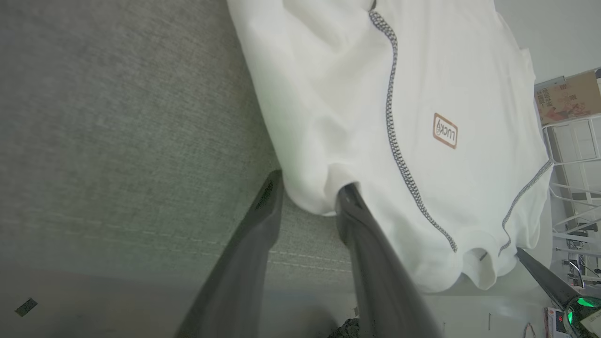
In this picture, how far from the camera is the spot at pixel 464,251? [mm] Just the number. 185
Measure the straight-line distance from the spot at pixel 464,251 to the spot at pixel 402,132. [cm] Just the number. 11.7
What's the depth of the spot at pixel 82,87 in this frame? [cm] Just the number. 8.3
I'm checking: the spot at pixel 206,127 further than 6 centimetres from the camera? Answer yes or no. Yes.
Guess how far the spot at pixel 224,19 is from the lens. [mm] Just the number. 105
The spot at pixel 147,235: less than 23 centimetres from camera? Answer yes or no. Yes.
